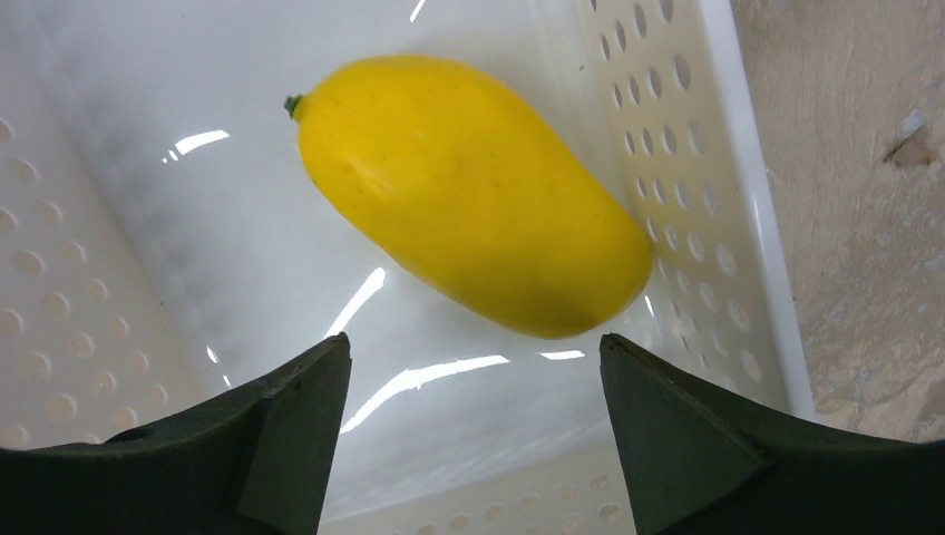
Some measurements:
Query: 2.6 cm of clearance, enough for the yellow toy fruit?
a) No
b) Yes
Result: a
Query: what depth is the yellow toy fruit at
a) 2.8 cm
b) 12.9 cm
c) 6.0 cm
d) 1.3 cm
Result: b
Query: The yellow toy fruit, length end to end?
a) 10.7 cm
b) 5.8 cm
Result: a
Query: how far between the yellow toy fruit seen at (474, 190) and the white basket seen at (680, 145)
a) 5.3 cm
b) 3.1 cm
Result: a
